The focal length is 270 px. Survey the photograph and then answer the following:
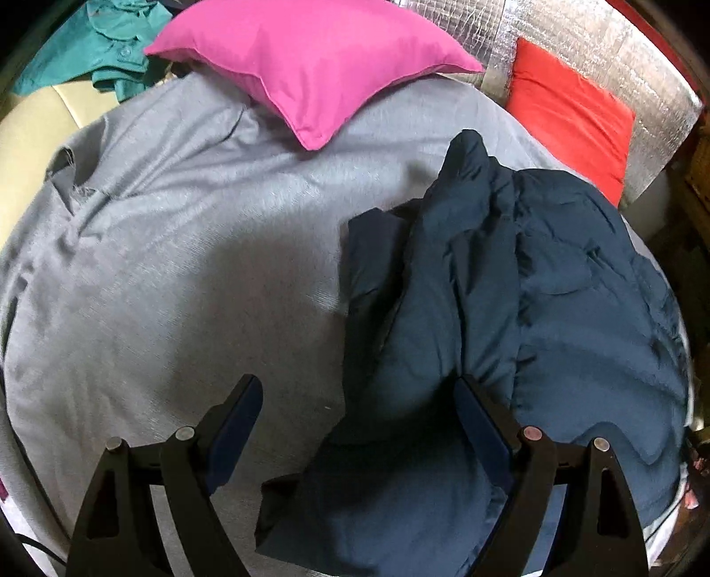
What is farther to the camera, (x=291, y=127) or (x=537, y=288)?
(x=291, y=127)

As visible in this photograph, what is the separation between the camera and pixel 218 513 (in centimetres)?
10.4

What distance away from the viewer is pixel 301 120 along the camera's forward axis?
20.0 cm

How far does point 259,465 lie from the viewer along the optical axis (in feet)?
0.40

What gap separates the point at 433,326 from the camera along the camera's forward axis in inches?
4.54

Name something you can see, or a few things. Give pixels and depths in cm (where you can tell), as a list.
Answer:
- pink pillow (311, 58)
- grey sheet (178, 266): 17.1 cm

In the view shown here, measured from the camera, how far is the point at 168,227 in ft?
0.61

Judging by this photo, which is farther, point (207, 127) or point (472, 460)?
point (207, 127)

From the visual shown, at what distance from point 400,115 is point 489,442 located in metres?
0.36

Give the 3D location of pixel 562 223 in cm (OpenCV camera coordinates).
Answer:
(14.9, -5.8, 14.7)

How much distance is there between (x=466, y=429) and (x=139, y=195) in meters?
0.34

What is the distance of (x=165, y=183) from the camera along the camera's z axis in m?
0.21

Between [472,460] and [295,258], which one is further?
[295,258]

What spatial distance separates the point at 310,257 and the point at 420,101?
286mm

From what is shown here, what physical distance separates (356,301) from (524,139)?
0.44 meters

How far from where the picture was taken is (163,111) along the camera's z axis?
0.22 meters

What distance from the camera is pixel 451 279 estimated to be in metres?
0.13

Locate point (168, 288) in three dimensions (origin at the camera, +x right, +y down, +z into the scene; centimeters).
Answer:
(-13.4, -1.1, 16.3)
